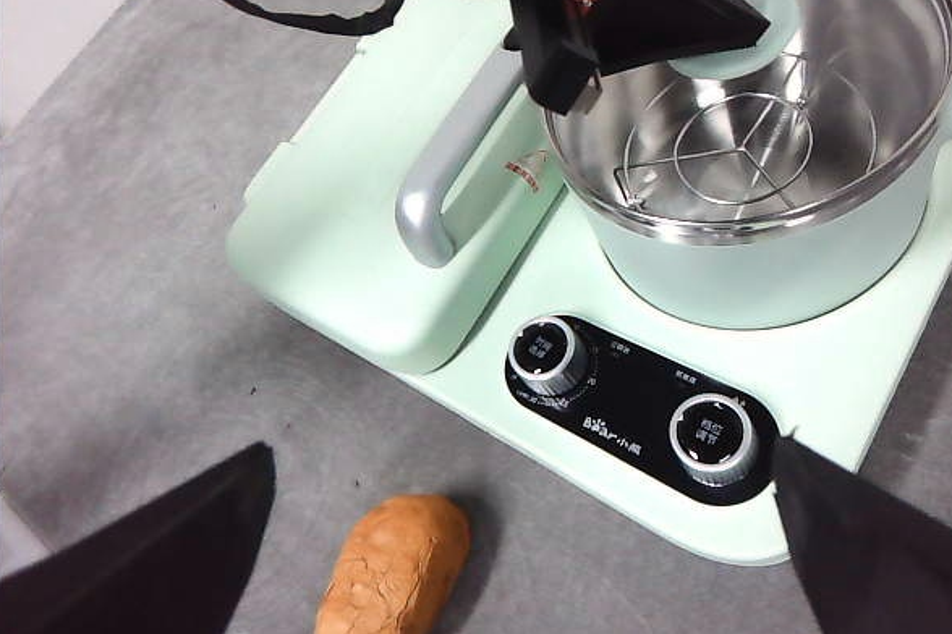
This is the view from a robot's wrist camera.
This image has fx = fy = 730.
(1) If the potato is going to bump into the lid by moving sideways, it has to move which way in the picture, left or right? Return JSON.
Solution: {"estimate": "right"}
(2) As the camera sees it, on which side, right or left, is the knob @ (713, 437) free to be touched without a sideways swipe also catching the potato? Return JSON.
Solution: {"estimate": "right"}
